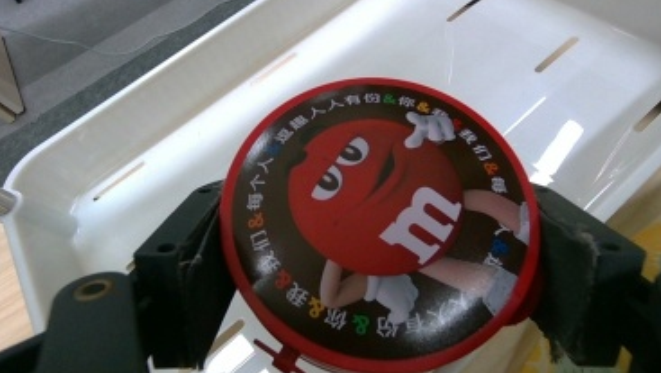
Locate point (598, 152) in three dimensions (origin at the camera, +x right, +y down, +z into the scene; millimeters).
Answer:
(127, -16, 181)

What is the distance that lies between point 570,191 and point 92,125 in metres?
0.25

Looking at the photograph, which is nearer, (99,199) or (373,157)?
(373,157)

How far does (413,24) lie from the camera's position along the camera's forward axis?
245 millimetres

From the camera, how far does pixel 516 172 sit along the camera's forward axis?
0.08 meters

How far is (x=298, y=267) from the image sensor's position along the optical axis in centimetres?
7.6

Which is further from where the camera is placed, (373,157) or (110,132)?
(110,132)

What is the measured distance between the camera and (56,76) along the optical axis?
151.5 centimetres

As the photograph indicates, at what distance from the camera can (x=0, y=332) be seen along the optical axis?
9.99 inches

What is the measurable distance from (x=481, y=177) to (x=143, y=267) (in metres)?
0.07

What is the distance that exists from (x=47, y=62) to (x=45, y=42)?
0.14 metres

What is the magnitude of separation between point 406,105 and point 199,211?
0.05 m

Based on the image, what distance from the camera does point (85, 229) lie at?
22.7 cm

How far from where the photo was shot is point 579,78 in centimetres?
20.1

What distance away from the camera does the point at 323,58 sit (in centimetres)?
24.9

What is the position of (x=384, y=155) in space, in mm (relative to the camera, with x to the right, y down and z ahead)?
(12, -7, 86)

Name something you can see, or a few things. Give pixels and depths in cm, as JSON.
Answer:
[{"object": "tin", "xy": [380, 224], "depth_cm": 7.9}, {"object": "white tray", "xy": [534, 31], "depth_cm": 22.1}]

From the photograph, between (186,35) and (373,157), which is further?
(186,35)
